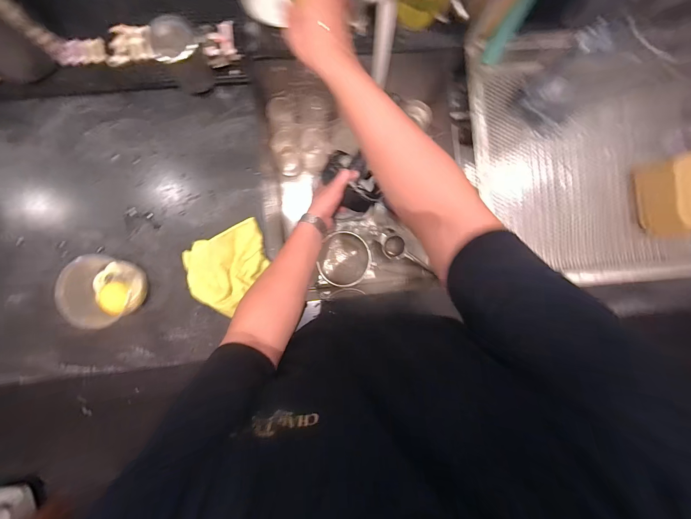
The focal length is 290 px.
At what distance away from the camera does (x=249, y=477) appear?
4.638 feet

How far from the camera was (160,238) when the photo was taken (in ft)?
1.78

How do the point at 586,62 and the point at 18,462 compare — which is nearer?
the point at 586,62

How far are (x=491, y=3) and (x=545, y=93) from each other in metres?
0.20

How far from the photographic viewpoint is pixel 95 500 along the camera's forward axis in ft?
3.82

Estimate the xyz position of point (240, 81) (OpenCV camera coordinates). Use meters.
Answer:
(-0.201, -0.342, 0.559)

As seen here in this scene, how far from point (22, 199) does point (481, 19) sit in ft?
3.00

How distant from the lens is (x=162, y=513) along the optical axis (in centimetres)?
125.5

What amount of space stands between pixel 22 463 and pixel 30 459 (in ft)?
0.08

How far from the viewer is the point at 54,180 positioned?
55.0cm

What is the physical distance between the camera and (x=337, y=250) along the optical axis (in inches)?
34.36

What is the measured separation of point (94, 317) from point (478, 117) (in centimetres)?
81.1

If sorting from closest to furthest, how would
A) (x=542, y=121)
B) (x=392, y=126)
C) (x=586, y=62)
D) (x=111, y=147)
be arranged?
(x=392, y=126), (x=586, y=62), (x=111, y=147), (x=542, y=121)

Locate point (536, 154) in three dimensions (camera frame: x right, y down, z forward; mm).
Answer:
(425, -233, 648)

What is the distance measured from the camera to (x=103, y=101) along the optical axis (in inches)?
20.61

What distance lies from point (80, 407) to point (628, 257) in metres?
2.13

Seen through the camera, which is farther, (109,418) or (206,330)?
(109,418)

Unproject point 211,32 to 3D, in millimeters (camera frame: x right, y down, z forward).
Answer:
(-247, -417, 536)

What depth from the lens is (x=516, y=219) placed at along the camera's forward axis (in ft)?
2.11

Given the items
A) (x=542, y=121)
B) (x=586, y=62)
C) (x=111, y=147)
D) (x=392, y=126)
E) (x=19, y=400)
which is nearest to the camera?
(x=392, y=126)

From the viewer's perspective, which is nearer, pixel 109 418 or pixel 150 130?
pixel 150 130

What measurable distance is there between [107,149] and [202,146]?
16.6cm

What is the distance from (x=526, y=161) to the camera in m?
0.65
